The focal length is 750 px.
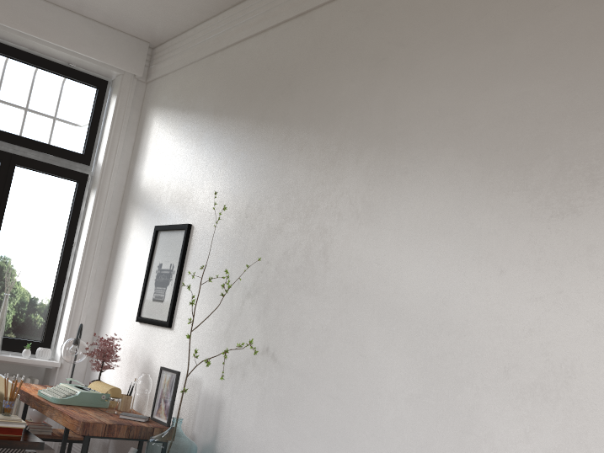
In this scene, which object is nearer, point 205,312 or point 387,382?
point 387,382

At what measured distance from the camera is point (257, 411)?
14.8 ft

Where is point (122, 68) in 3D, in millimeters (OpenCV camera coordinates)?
(-1665, -1467, 7091)

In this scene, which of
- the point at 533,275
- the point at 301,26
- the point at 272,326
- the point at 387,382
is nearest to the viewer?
the point at 533,275

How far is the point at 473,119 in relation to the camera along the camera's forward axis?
358 centimetres

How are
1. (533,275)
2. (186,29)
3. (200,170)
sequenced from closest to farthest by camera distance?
(533,275)
(200,170)
(186,29)

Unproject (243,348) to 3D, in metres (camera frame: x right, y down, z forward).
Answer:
(-0.35, 0.75, 4.57)

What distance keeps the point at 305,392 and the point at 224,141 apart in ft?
7.53

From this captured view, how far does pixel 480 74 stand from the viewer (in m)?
3.62

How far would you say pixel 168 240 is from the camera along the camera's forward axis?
20.0ft

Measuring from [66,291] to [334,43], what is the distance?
3847 millimetres

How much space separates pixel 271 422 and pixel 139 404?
130cm

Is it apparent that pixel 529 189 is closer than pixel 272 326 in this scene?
Yes

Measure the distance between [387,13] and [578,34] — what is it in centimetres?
144

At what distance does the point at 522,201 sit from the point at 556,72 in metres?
0.58

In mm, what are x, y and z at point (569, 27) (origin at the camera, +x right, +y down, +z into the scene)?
(1169, -869, 3228)

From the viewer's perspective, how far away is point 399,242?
12.5 ft

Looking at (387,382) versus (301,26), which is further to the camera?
(301,26)

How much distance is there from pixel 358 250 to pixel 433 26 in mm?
1267

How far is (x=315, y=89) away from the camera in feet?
15.8

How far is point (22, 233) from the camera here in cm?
695

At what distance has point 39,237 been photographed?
703cm

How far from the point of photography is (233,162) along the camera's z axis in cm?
552
